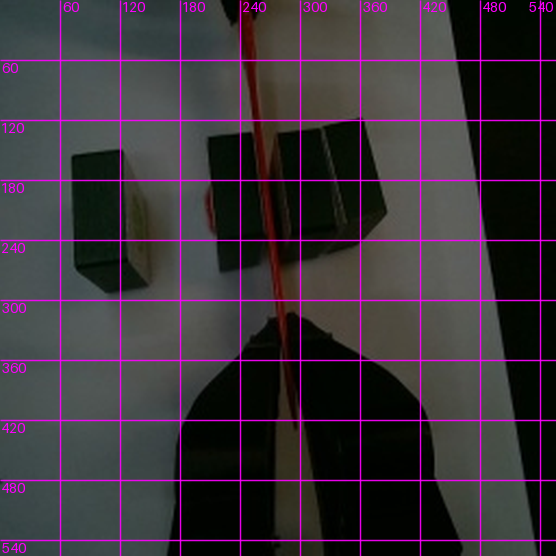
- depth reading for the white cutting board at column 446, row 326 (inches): 6.4
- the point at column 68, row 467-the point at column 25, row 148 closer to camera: point at column 68, row 467
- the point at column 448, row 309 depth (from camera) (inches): 6.5
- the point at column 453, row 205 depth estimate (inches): 7.0
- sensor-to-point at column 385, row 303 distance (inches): 6.4
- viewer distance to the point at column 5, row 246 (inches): 5.9
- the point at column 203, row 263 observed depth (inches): 6.2
